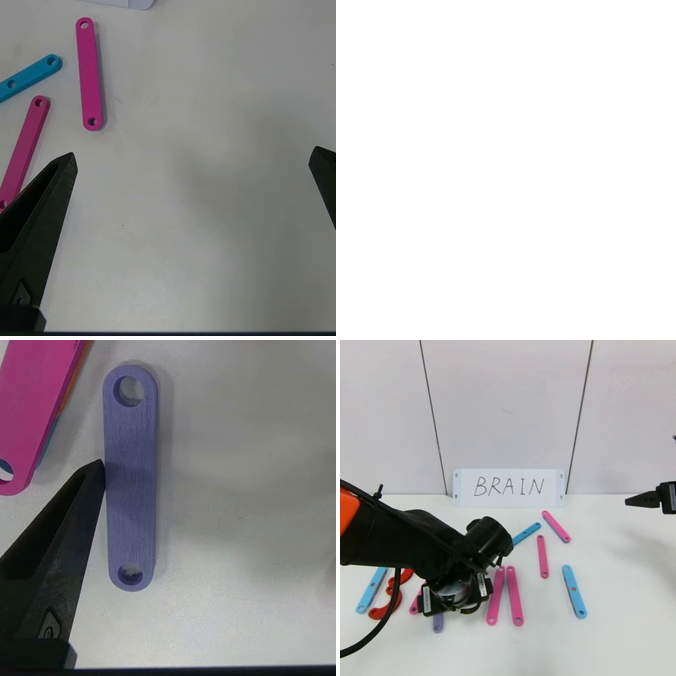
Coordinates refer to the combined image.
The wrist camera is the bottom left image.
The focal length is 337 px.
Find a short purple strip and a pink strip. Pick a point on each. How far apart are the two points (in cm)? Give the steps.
Short purple strip: at (130, 478), depth ≈ 12.4 cm
Pink strip: at (35, 389), depth ≈ 10.9 cm
Difference across the image ≈ 4.0 cm
Depth difference = 12.4 - 10.9 = 1.5 cm
Total distance = sqrt(difference across the image^2 + depth difference^2) = sqrt(4.0^2 + 1.5^2) = 4.3 cm
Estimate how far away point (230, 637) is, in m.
0.153
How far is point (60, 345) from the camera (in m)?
0.105
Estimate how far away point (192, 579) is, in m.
0.143
